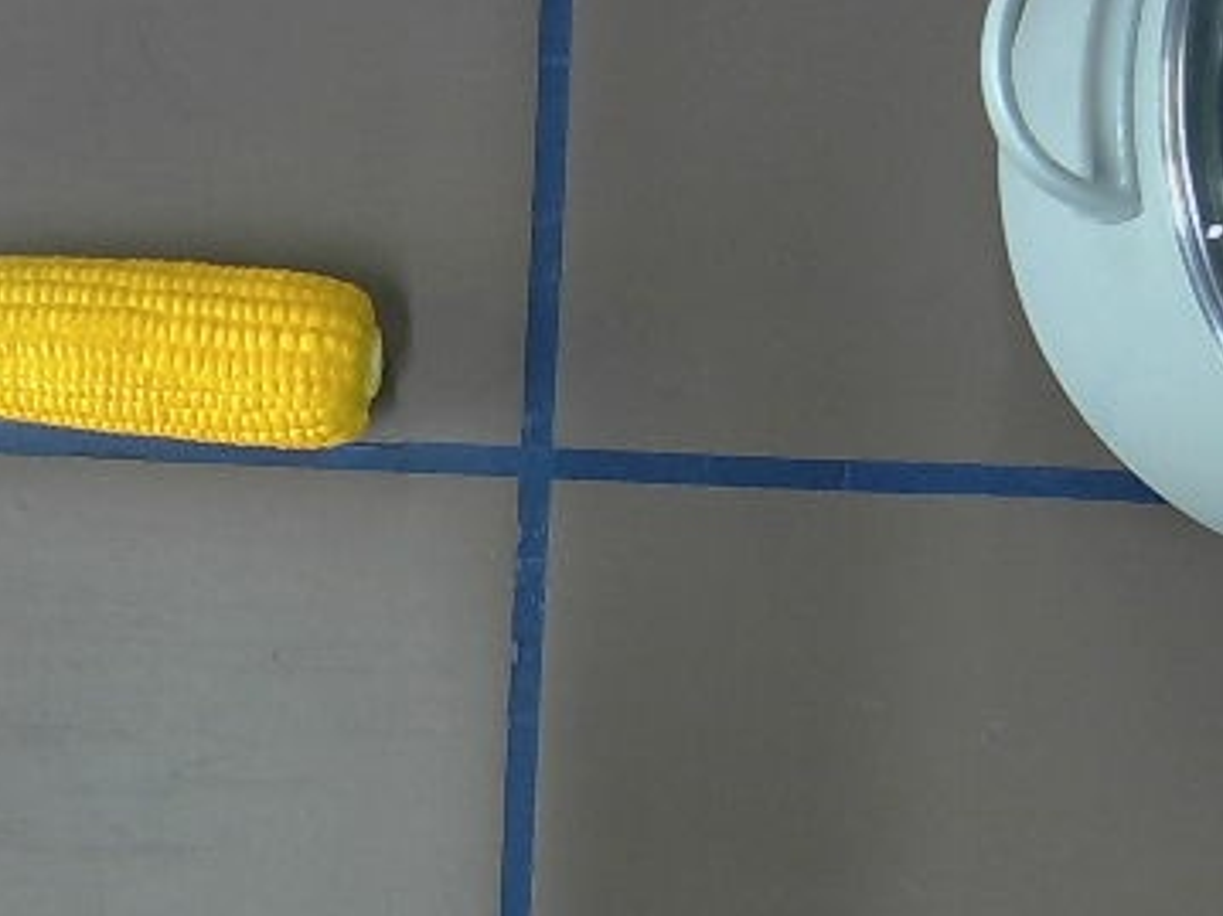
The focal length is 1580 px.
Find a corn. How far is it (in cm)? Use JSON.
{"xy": [80, 352], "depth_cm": 43.8}
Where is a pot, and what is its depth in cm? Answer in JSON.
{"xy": [1122, 287], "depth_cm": 39.2}
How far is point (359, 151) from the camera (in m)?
0.479
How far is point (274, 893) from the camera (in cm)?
50.4
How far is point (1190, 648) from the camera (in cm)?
50.7
